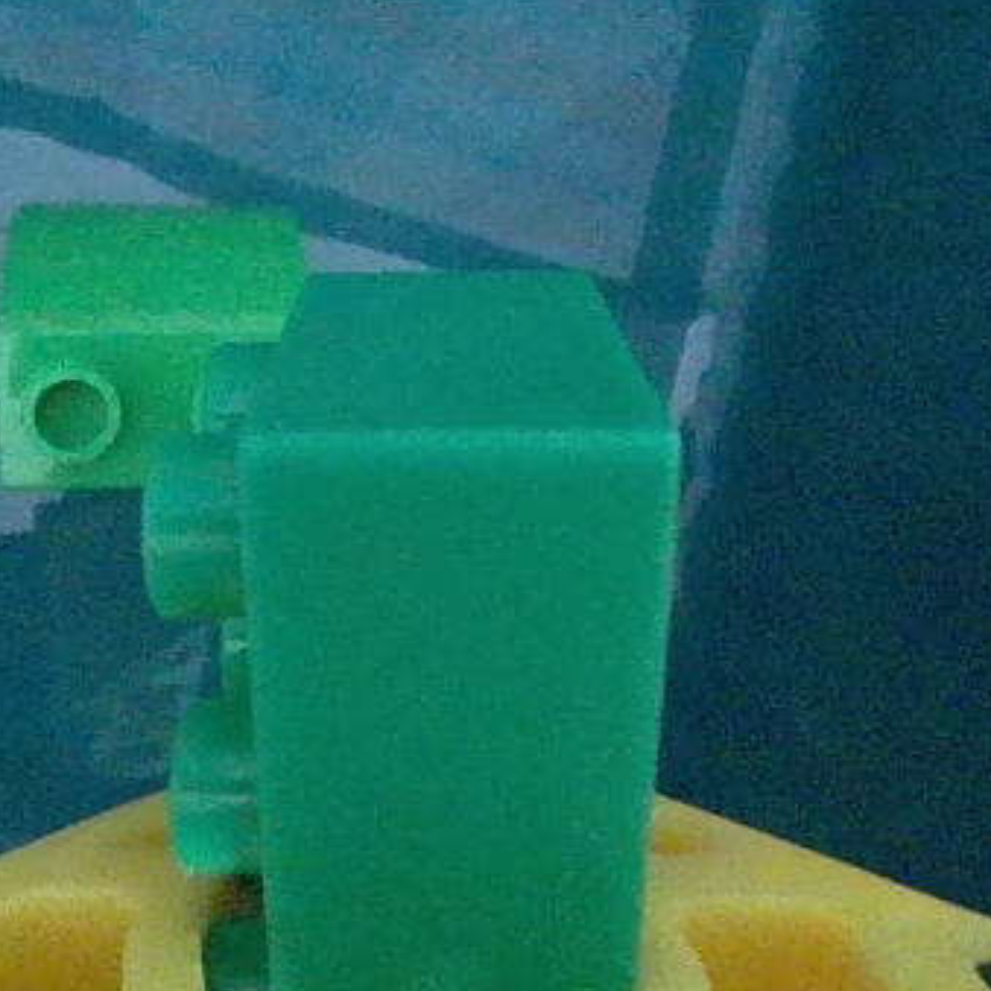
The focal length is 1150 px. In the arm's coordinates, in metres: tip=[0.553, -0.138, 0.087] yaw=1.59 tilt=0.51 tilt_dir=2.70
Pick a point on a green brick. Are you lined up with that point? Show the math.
Green brick: pixel (451, 667)
Where the gripper would land: (305, 682)
Gap right in the image ≈ -0.009 m, ignoring height (the point only appears right of the landing spot because of the viewpoint)
Gap up in the image ≈ 0.024 m
Image right, in the arm's axes = (cos(yaw), sin(yaw)) = (cos(1.59), sin(1.59)) = (-0.019, 1.000)
Image up, in the arm's axes = (-sin(yaw), cos(yaw)) = (-1.000, -0.019)
Move = gap right · image right + gap up · image up = -0.009 · (-0.019, 1.000) + 0.024 · (-1.000, -0.019) = (-0.024, -0.009) m
Target = tip + move = (0.553, -0.138) + (-0.024, -0.009) = (0.529, -0.147) m
Length of the move = √((-0.024)² + (-0.009)²) = 0.026 m
Lined up (within 0.02 m)? 0.026 ≥ 0.02, so no
